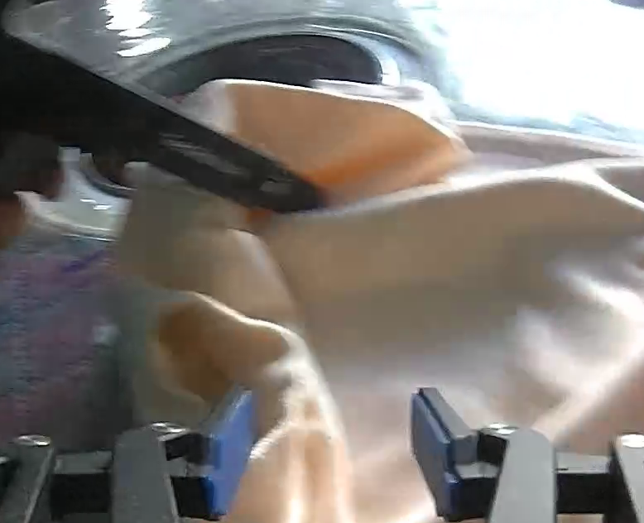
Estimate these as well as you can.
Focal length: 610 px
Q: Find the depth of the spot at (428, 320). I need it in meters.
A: About 0.24 meters
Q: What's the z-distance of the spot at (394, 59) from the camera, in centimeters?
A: About 44 centimeters
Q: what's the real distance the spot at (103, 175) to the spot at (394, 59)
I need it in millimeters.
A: About 225 millimeters
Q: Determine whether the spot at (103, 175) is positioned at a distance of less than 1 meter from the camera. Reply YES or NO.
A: YES
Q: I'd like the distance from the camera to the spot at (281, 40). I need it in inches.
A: About 20 inches
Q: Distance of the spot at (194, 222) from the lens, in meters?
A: About 0.23 meters
